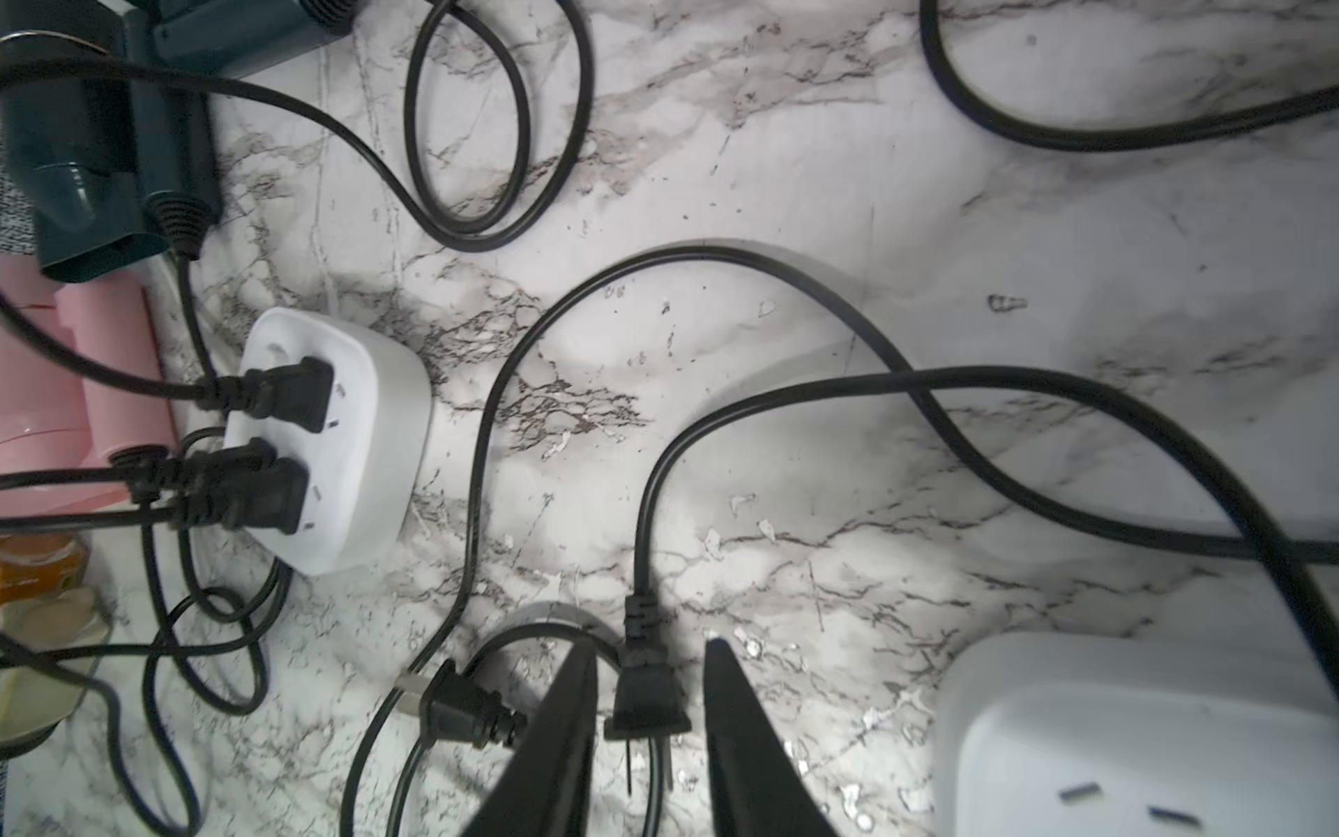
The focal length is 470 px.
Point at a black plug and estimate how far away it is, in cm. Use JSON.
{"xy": [462, 713], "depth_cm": 17.5}
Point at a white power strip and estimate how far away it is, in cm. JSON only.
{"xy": [360, 457], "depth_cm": 18.9}
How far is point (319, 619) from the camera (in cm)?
24.0
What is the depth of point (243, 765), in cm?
26.0
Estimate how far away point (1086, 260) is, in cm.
12.4
